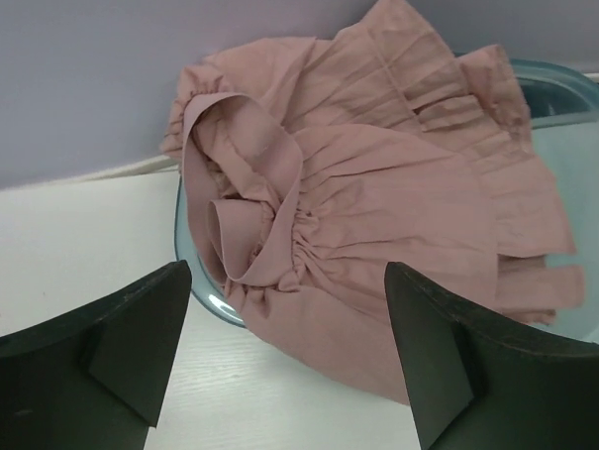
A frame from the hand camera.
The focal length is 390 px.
So how far is the spot at pixel (176, 10) from the skirt at pixel (378, 202)? Roughly is fine. Say it as you would aloud. twenty-one centimetres
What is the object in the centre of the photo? It is a dusty pink fabric item with gathers and pleated or ruffled sections.
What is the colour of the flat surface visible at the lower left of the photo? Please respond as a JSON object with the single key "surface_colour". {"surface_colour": "white"}
i need the depth for the spot at pixel (208, 289)
Roughly is fine. Say it as you would aloud. thirty centimetres
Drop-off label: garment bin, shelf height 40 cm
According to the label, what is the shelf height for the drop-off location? The shelf height given on the label is 40 cm.
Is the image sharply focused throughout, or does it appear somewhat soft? The image appears somewhat soft, with little fine detail visible.
